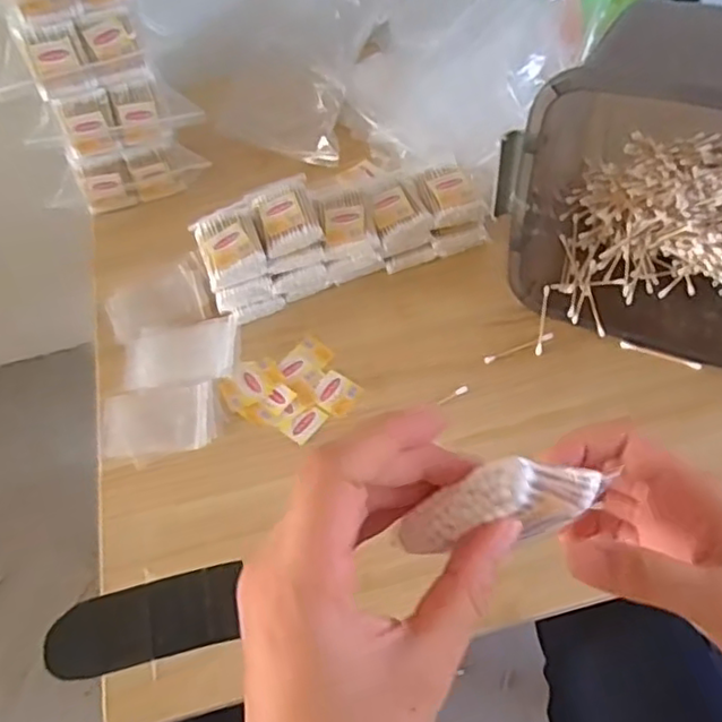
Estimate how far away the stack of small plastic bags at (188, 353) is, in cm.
70.4
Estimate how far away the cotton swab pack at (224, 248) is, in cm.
68.9
